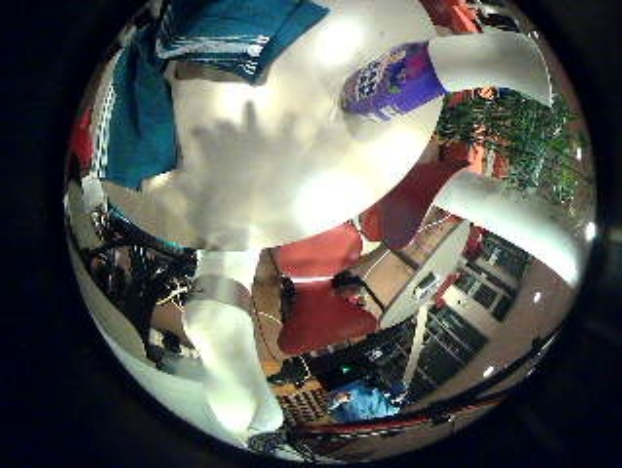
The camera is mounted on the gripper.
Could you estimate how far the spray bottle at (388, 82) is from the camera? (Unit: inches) 2.9
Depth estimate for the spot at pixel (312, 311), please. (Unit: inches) 29.2
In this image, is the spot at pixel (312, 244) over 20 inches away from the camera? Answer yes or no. yes
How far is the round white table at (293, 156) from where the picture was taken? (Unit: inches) 7.2
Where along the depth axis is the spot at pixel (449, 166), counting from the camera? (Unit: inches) 13.7
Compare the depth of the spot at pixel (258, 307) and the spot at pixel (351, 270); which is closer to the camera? spot at pixel (258, 307)
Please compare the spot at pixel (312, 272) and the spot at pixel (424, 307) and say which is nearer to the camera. spot at pixel (312, 272)
